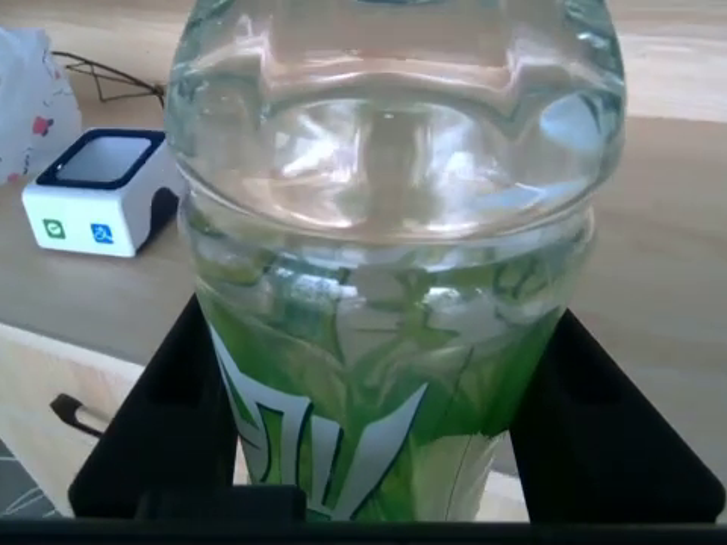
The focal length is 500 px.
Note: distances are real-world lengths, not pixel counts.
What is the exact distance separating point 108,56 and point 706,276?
83.6 cm

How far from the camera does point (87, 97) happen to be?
714mm

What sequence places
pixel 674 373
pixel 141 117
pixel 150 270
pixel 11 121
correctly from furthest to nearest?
pixel 141 117 → pixel 11 121 → pixel 150 270 → pixel 674 373

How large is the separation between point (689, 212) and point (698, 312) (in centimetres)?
13.9

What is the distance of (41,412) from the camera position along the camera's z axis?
15.16 inches

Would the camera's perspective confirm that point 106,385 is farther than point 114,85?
No

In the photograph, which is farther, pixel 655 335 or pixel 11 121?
pixel 11 121

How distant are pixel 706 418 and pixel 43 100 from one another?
66.3 centimetres

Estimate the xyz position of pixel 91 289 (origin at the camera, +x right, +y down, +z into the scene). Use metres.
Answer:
(-0.208, 0.013, 0.364)

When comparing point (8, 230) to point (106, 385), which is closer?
point (106, 385)

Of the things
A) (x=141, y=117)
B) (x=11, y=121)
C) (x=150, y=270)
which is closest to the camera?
(x=150, y=270)

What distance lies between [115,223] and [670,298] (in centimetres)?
41.5

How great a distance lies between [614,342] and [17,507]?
4.725 ft

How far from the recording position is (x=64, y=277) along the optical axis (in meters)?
0.376

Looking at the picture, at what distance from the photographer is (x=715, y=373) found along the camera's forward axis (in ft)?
1.027

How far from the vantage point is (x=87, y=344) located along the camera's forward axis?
1.045 ft

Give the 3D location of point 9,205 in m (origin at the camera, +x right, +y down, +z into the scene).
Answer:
(-0.357, -0.068, 0.473)

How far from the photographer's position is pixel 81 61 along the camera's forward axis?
773 millimetres

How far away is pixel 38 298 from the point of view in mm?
356

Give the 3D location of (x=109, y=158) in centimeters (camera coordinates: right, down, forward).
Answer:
(-21.8, -9.8, 40.9)

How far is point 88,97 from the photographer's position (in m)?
0.715

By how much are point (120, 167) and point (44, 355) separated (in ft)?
0.532

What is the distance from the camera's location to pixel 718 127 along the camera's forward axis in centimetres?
54.4
